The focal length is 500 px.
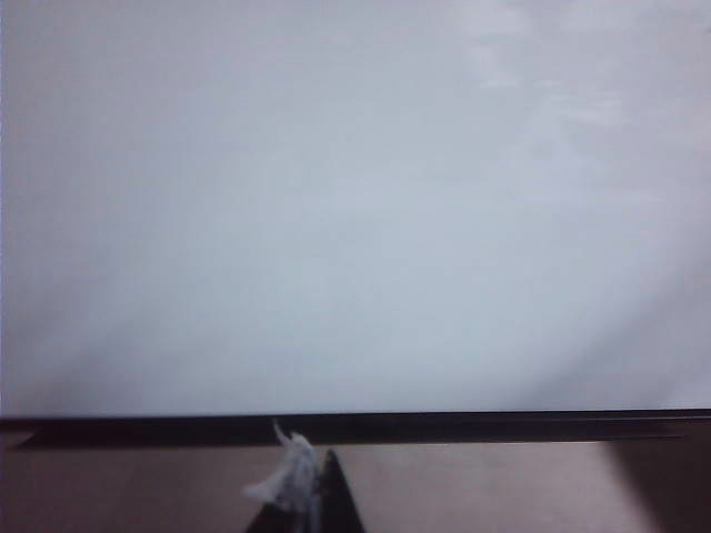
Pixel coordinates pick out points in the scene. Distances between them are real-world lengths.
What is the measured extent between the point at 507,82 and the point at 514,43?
1.02 inches

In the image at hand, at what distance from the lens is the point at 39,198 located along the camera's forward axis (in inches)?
15.63

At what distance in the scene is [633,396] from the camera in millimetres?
490

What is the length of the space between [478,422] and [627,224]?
0.225m

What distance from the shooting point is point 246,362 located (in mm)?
463

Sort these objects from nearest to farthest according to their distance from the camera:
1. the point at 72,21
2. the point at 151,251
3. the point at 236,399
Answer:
the point at 72,21 → the point at 151,251 → the point at 236,399

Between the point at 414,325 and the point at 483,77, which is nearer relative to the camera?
the point at 483,77

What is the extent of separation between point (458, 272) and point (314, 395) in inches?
7.08

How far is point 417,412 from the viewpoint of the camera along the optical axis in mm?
487

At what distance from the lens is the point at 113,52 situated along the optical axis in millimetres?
361

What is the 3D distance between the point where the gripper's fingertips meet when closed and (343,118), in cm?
32.0

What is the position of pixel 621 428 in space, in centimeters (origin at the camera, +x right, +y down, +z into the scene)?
(24.8, 15.5, 49.0)

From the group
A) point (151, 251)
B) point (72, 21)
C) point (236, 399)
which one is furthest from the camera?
point (236, 399)

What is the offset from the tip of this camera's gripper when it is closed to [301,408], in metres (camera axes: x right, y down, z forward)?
(-0.051, 0.097, 0.389)

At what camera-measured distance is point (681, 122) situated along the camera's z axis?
389 mm

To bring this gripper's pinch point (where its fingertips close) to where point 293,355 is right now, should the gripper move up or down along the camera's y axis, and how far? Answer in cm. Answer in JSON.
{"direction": "down", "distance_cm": 4.3}

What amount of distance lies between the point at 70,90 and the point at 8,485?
0.337m

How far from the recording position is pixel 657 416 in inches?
19.51

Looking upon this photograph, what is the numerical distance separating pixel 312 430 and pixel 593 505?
0.269 m

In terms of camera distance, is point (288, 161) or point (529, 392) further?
point (529, 392)

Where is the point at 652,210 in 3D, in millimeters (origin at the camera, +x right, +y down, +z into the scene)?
(236, -47, 415)

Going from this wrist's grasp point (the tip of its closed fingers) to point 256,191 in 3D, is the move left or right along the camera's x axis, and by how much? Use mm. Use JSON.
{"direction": "left", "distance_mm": 77}

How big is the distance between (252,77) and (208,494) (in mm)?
342

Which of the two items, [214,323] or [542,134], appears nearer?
[542,134]

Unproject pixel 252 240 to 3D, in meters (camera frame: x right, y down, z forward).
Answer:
(-0.093, -0.023, 0.415)

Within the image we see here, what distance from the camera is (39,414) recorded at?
47.8cm

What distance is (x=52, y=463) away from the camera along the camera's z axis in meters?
0.453
